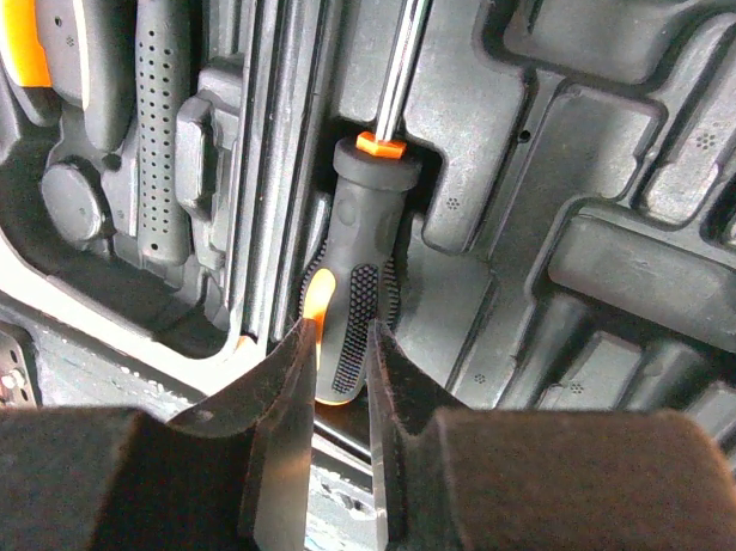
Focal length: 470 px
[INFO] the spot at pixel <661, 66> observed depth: 9.6 centimeters
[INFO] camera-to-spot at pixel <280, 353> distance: 11.2 centimeters
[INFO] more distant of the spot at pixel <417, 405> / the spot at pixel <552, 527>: The spot at pixel <417, 405>
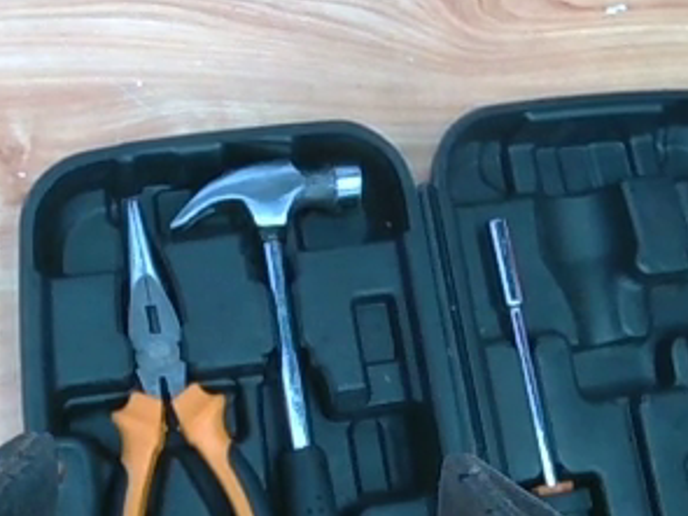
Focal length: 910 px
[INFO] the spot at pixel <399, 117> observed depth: 38.5 centimeters
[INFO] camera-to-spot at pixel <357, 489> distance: 32.9 centimeters
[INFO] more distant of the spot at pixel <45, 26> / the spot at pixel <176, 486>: The spot at pixel <45, 26>
